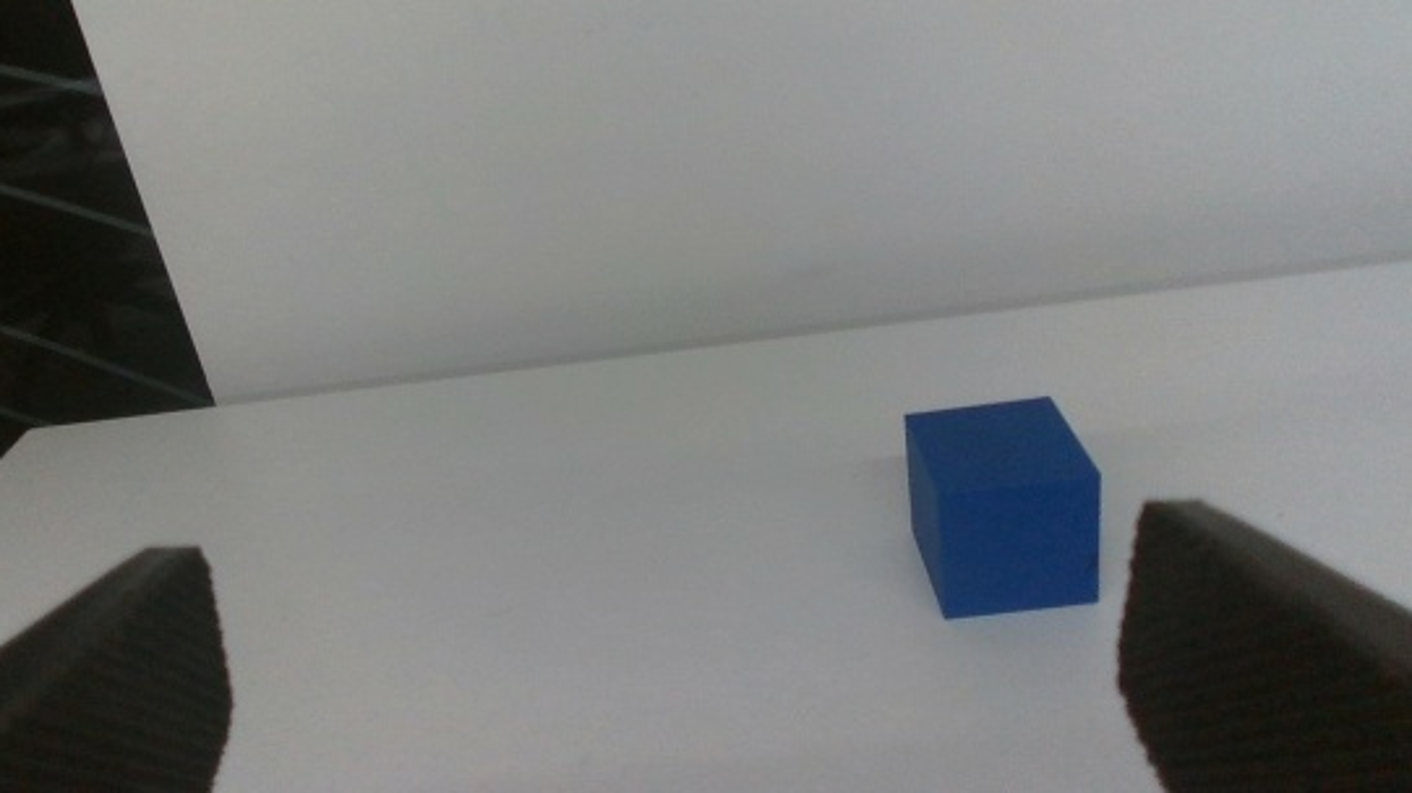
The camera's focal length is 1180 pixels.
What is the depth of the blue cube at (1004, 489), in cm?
38.4
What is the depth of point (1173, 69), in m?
0.58
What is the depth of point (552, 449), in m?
0.53
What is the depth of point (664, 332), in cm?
64.5
